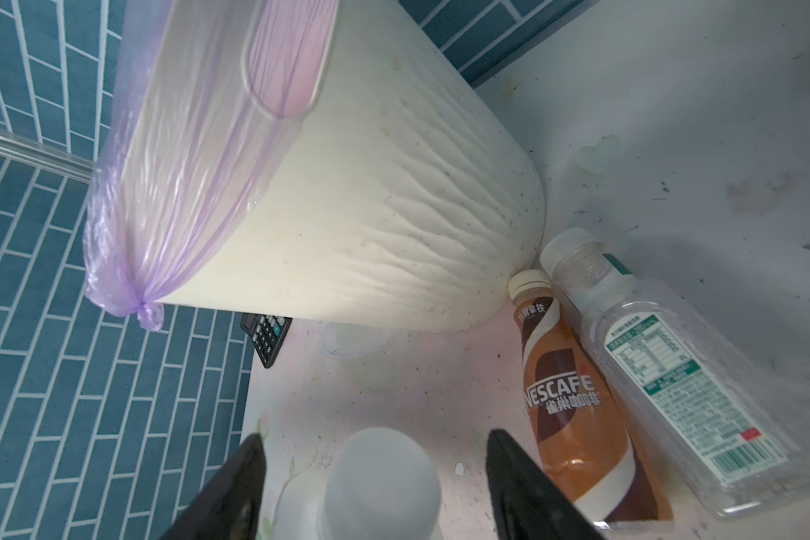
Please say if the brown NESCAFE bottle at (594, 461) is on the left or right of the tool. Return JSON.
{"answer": "right"}
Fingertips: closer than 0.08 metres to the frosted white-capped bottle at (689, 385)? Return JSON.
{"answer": false}
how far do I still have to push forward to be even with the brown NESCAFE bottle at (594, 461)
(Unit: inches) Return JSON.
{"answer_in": 2.3}
